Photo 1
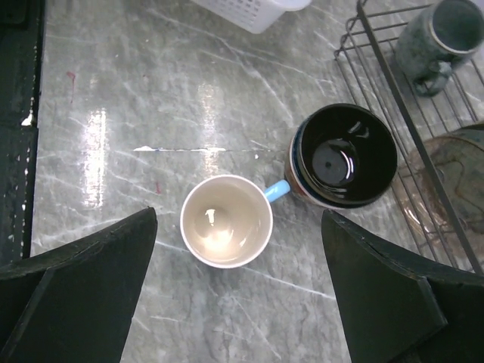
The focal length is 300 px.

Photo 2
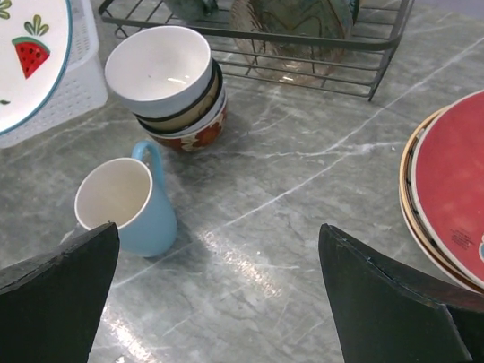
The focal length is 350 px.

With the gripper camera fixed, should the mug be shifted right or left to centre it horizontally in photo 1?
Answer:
left
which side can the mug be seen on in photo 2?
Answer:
left
